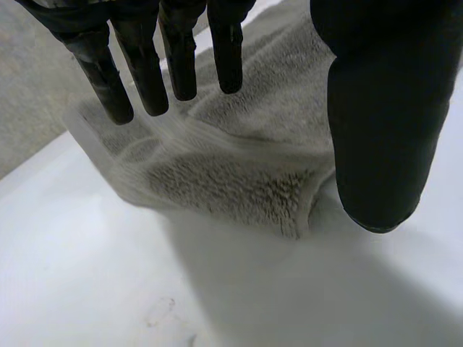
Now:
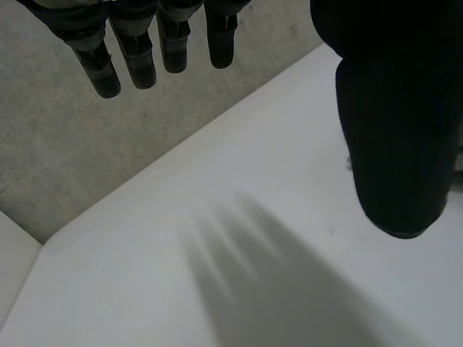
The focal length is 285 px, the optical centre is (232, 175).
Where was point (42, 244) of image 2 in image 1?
out of view
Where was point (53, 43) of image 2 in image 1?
out of view
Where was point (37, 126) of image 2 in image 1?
out of view
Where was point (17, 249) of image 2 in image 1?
out of view
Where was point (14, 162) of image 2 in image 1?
out of view
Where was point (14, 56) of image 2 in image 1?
out of view
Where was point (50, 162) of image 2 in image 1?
out of view
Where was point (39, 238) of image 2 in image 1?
out of view
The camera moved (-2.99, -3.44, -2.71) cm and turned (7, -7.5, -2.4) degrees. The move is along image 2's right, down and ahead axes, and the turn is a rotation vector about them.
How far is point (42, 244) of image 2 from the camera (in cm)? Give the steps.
Same point in image 1: out of view, so can't triangulate
Depth by eye ≈ 63.4 cm
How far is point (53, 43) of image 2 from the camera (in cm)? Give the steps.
Same point in image 1: out of view, so can't triangulate
Depth by eye ≈ 54.5 cm
